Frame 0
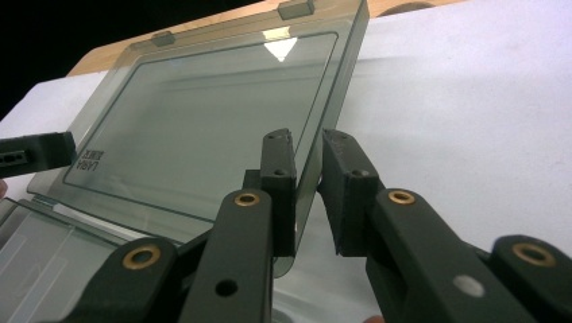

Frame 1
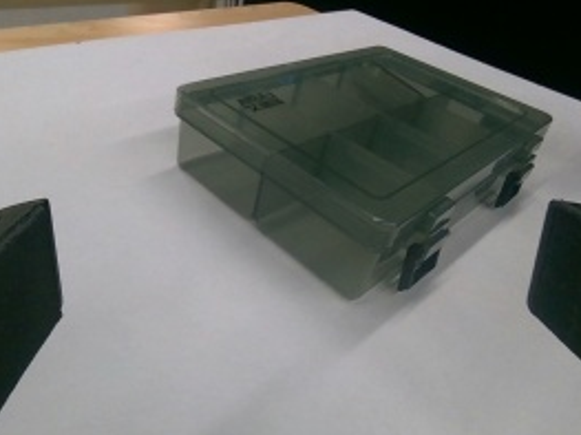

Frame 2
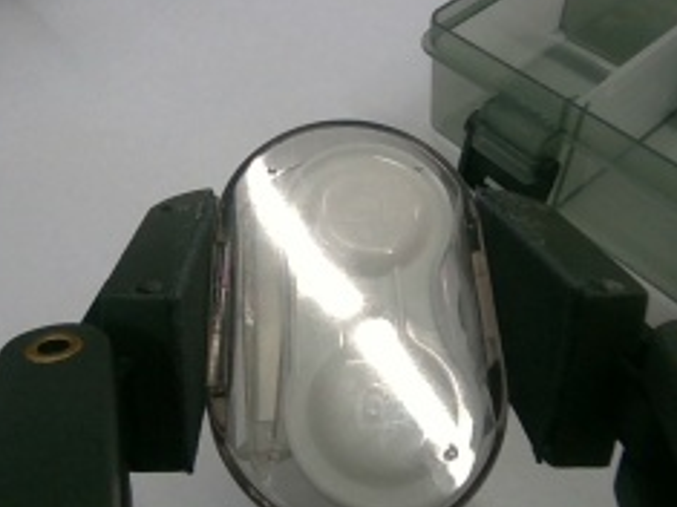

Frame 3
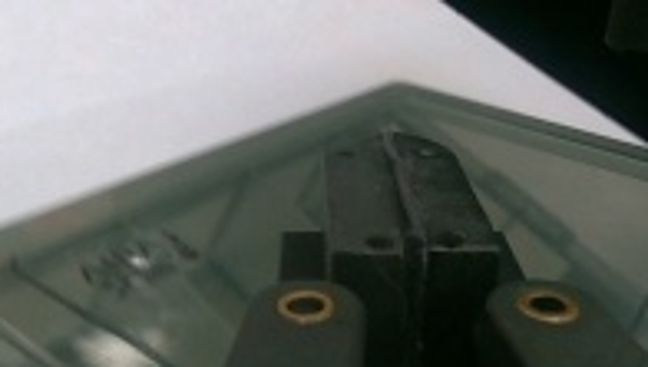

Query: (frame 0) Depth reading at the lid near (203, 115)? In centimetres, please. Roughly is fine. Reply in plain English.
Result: Looks like 19 centimetres.
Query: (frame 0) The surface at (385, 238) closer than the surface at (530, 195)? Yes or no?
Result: yes
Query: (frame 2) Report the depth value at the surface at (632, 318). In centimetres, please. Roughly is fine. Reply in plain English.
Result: Roughly 7 centimetres from the viewpoint.
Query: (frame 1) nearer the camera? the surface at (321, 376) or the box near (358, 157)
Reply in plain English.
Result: Going with the surface at (321, 376).
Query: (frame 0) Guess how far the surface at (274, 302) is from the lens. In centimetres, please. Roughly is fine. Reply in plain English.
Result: I'd estimate 12 centimetres.
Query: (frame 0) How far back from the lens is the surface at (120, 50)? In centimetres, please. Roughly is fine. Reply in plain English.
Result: 43 centimetres, roughly.
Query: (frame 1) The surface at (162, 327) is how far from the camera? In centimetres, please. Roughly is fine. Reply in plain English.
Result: Roughly 18 centimetres from the viewpoint.
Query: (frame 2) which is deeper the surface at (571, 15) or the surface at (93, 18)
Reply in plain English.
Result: The surface at (93, 18) is farther.
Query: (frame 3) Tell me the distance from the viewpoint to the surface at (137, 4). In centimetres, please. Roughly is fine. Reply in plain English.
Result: Close to 34 centimetres.
